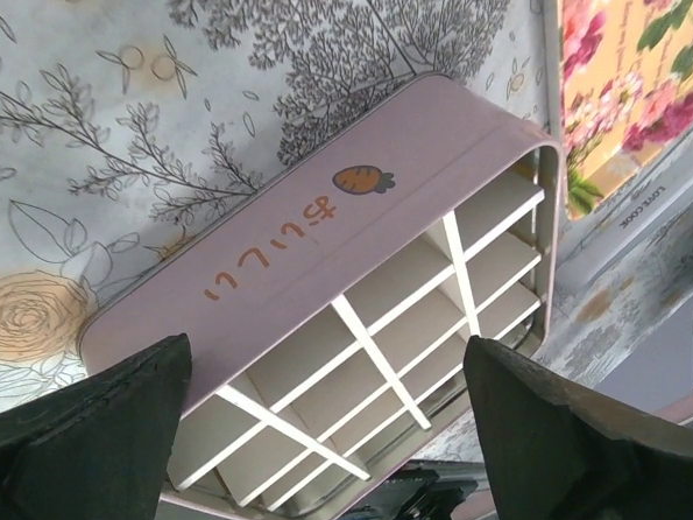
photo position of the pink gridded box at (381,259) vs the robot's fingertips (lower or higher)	higher
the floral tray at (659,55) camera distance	26.5cm
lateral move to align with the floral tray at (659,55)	17.4cm right
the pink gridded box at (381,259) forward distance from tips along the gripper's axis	2.2cm
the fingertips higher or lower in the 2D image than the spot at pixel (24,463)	higher
